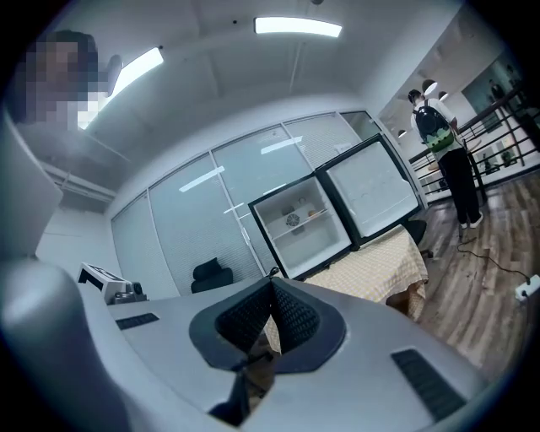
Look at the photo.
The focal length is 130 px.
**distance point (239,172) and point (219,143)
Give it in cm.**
Around 55.9 centimeters.

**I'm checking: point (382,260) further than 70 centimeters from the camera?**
No.

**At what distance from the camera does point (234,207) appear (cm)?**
Around 144.0 centimeters.

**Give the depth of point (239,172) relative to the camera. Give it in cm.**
Around 151.2 centimeters.

